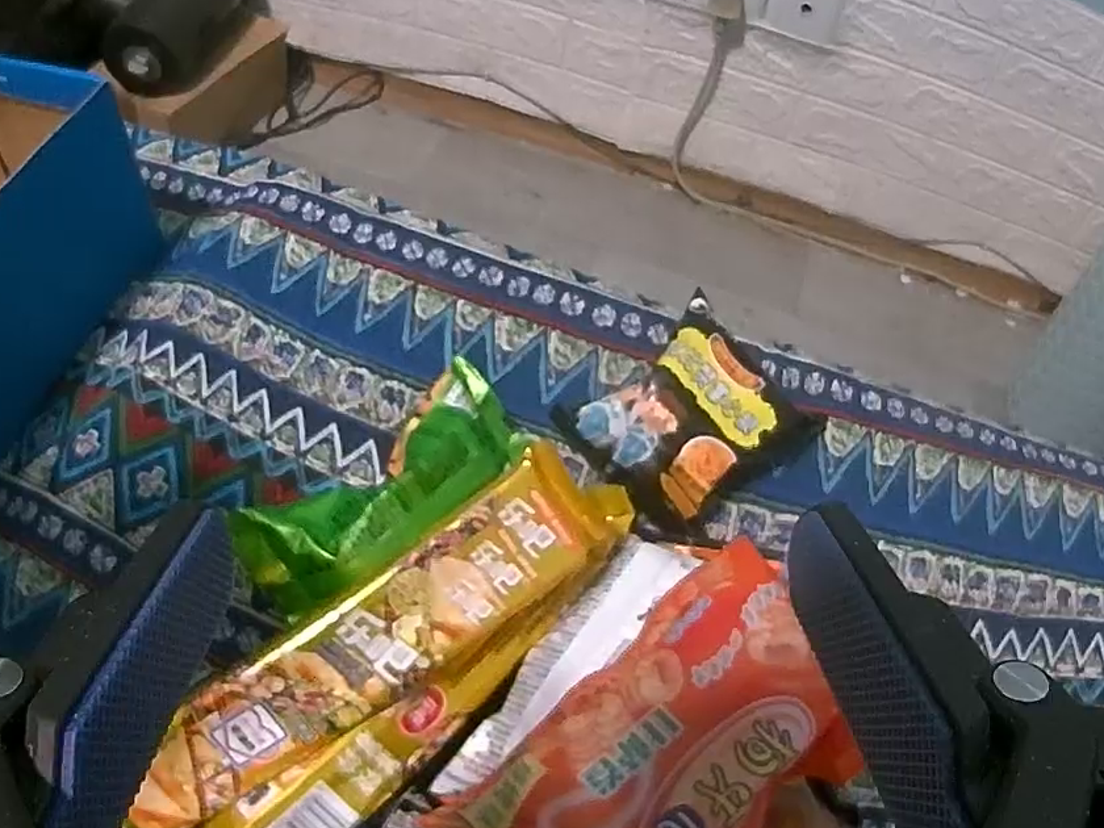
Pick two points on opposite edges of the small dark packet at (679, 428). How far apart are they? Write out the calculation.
Physical size ≈ 8.3 cm
Endpoints: (617, 482), (756, 364)
Apparent size = sqrt((756 - 617)^2 + (482 - 364)^2) = 182 px
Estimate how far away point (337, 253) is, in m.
0.409
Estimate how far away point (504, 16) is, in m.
0.932
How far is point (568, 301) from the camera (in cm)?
39.8
